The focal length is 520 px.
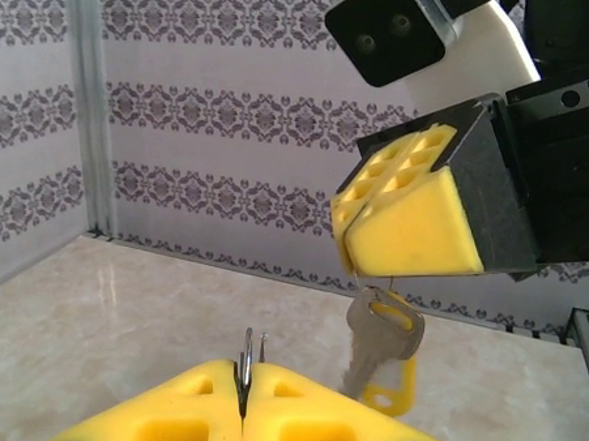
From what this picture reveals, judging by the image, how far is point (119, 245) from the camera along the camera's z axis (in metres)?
0.783

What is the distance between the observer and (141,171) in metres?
0.834

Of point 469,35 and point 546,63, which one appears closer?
point 469,35

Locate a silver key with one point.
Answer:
(376,337)

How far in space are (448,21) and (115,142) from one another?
0.725 metres

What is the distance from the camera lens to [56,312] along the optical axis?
2.001 ft

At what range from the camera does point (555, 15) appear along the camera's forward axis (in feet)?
0.785

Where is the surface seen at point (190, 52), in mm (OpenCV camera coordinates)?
(-153, -245, 731)

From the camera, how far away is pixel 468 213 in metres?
0.165

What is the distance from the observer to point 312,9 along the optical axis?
0.659 m

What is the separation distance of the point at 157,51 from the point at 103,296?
36.9 centimetres

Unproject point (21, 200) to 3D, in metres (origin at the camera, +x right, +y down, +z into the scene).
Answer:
(-0.401, -0.029, 0.716)

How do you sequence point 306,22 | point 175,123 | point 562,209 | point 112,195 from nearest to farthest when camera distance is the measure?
point 562,209
point 306,22
point 175,123
point 112,195

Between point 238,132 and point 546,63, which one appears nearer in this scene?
point 546,63

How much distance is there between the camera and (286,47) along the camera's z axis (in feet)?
2.255

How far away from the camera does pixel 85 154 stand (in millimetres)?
822

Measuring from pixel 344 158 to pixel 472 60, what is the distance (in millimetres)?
508

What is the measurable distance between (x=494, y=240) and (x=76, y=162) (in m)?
0.776
